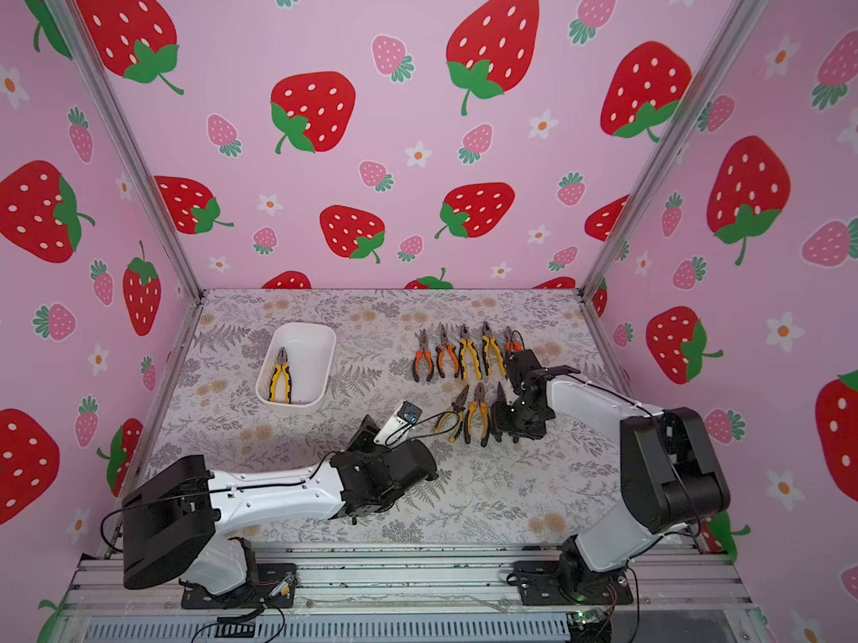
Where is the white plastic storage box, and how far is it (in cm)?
(310, 347), 109.1 cm
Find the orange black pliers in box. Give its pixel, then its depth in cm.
(439, 351), 108.8 cm
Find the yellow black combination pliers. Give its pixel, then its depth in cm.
(282, 366), 104.5 cm
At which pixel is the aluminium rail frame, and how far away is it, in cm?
(387, 595), 74.6 cm
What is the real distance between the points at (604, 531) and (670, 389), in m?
0.49
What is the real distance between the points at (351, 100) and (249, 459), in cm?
80.5
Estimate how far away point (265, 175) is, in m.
0.99
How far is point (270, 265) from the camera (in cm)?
118.8
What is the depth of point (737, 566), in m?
0.77
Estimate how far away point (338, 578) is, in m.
0.77
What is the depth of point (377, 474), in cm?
61.4
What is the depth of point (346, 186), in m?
1.01
